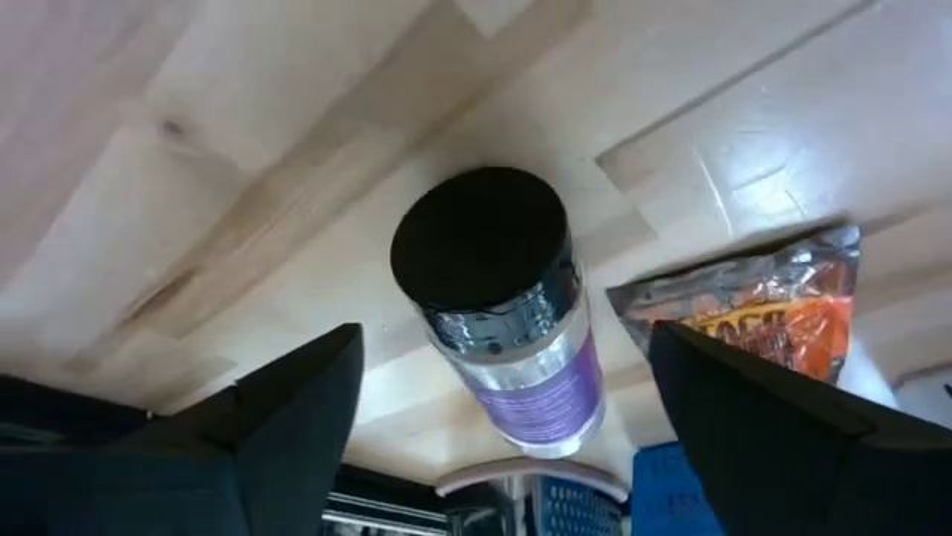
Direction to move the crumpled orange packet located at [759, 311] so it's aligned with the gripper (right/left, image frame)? Left.
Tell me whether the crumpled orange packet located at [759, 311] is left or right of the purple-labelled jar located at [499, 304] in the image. Right.
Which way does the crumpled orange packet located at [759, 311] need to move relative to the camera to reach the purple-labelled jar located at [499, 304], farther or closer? Closer.
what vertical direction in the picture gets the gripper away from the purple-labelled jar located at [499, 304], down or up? Down.
